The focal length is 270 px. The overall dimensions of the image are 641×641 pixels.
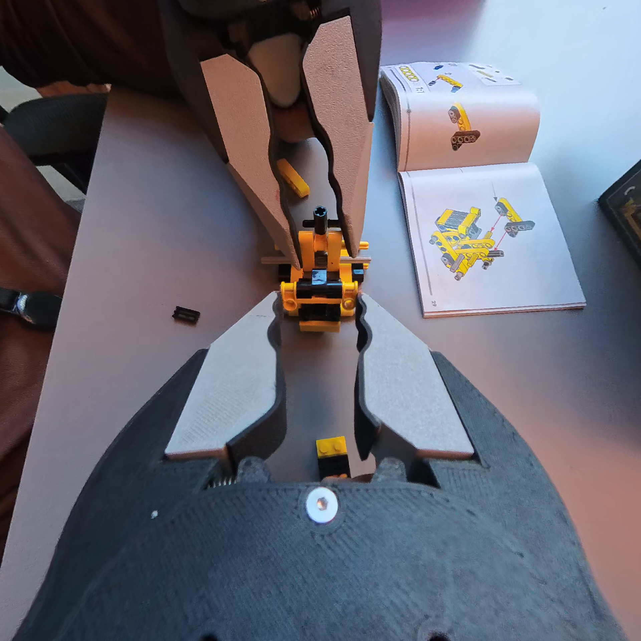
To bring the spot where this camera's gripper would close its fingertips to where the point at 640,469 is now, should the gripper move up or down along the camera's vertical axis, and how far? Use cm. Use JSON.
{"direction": "down", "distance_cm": 9.2}

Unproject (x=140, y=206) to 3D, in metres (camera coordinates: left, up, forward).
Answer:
(0.141, 0.089, 0.211)

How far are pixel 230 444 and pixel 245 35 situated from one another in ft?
0.551

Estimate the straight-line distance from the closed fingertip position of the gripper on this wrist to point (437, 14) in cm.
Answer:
34.6

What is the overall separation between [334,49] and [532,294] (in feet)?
0.574

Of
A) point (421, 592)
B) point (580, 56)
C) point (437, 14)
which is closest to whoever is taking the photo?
point (421, 592)

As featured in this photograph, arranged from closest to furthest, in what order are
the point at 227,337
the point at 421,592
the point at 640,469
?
the point at 421,592 < the point at 227,337 < the point at 640,469

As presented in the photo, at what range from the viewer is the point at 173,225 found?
20.4cm

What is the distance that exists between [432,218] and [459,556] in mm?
195

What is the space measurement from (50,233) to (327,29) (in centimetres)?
26.3

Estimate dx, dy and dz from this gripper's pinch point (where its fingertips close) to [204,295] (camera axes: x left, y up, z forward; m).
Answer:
(0.079, 0.003, 0.031)

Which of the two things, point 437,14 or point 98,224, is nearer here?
point 98,224

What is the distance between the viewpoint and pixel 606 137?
215 millimetres

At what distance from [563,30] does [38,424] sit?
538 mm

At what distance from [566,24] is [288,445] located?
456mm

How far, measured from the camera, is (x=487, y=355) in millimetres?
163

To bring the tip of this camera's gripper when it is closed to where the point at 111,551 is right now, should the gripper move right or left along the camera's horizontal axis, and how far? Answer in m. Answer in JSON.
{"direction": "left", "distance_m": 0.036}

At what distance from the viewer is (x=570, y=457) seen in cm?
14.4

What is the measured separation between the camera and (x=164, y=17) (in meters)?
0.117

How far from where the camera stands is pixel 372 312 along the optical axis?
0.115m

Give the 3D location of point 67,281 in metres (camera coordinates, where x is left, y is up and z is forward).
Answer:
(0.179, 0.028, 0.191)

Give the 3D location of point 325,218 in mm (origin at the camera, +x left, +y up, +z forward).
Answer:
(-2, 55, 146)

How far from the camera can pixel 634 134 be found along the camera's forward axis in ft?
0.703

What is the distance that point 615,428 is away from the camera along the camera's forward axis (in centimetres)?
14.7

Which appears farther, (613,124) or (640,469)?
(613,124)

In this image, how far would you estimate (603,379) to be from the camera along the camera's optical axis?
0.512 feet

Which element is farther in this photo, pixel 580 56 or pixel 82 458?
pixel 580 56
